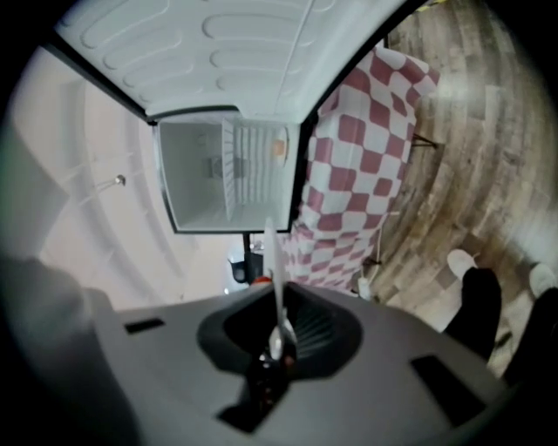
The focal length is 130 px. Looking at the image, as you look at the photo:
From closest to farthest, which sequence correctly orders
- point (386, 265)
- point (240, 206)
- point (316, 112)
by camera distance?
point (316, 112), point (240, 206), point (386, 265)

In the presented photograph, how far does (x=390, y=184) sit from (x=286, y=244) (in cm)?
53.1

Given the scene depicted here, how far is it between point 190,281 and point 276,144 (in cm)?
434.4

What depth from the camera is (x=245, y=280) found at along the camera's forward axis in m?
1.234

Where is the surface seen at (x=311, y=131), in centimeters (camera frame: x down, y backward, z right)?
(-26.9, -35.0, 9.1)

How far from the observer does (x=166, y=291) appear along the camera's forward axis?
2.529 m

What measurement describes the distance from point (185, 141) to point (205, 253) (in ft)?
11.664

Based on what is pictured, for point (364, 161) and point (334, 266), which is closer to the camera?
point (364, 161)

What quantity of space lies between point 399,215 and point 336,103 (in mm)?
859

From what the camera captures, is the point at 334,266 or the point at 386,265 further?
the point at 386,265

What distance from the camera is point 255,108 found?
0.731 ft

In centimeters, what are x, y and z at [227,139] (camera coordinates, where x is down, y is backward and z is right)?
(-26.6, -37.9, -17.9)

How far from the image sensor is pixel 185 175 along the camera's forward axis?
0.429m

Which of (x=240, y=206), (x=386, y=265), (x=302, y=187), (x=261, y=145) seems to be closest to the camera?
(x=302, y=187)

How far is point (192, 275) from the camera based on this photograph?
3262 millimetres

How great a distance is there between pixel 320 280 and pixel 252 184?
0.566 meters

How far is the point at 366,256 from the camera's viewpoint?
1.894 ft

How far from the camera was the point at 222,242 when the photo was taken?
3159mm

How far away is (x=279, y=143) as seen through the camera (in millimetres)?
441

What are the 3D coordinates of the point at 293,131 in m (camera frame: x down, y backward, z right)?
(-0.273, -0.363, 0.036)

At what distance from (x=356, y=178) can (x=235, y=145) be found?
0.479m

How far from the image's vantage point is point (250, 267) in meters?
1.127

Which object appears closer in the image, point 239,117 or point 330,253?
point 239,117
